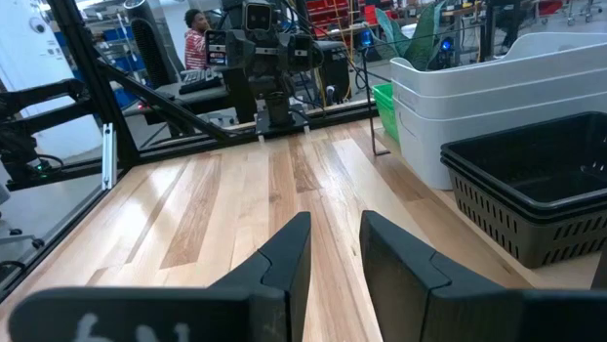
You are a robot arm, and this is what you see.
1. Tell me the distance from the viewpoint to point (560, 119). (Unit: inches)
Depth: 14.5 in.
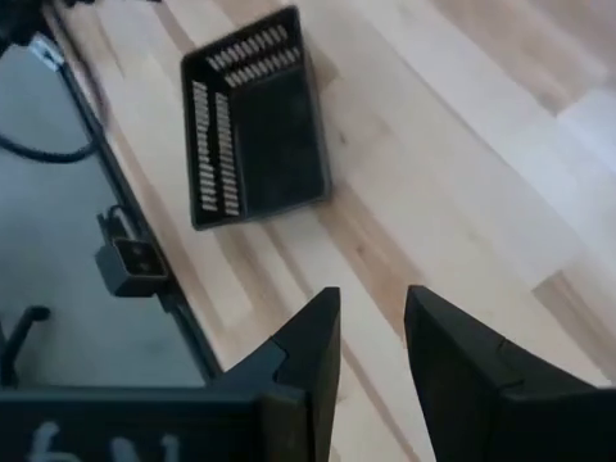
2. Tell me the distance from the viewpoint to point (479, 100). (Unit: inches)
Depth: 11.7 in.
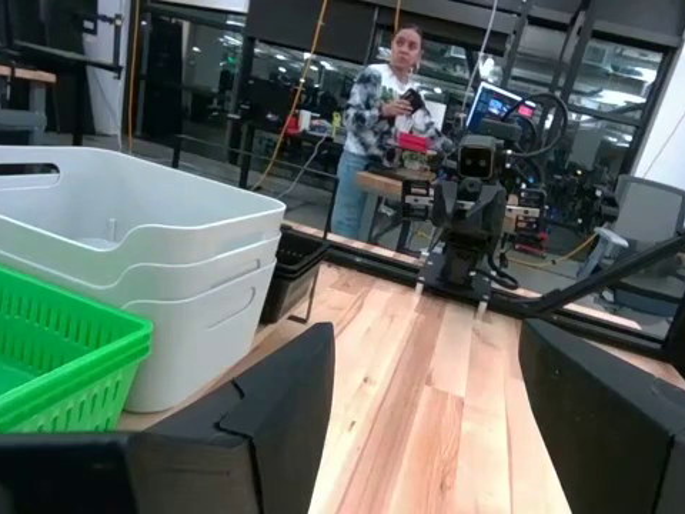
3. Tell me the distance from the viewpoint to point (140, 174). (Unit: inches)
Depth: 17.4 in.
